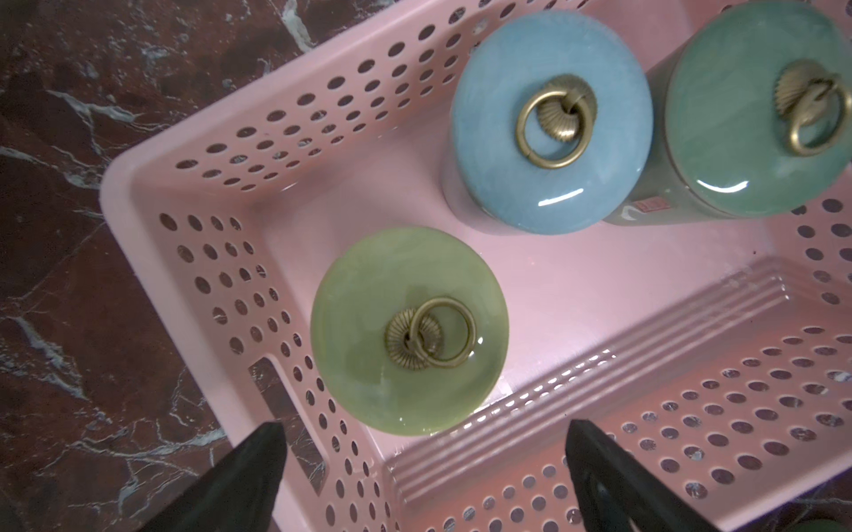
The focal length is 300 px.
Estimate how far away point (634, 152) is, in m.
0.114
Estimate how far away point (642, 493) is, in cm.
6.5
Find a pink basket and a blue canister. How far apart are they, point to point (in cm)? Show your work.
Pink basket: pixel (681, 331), depth ≈ 21.3 cm
Blue canister: pixel (551, 102), depth ≈ 10.4 cm
Gap across the image ≈ 17.0 cm
Depth gap = 21.3 - 10.4 = 10.9 cm
Distance = √(gap across the image² + depth gap²) = √(17.0² + 10.9²) = 20.2 cm
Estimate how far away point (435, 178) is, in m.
0.198
